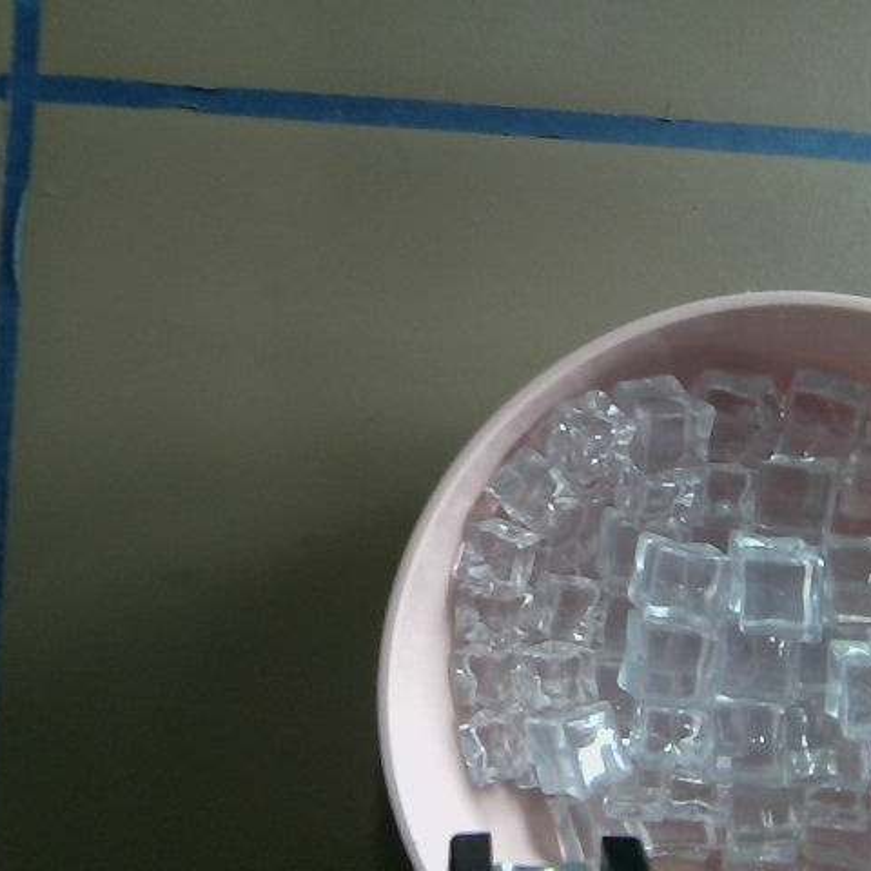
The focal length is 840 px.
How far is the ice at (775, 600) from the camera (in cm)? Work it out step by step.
Physical span ≈ 2.8 cm
Endpoints: (775, 538), (775, 634)
Span in the image = 634 - 538 = 96 px
Distance = focal length · physical span / span in the image = 840 · 2.8 / 96 = 24.5 cm
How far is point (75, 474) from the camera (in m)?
0.308
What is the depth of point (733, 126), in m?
0.299
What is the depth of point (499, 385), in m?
0.304
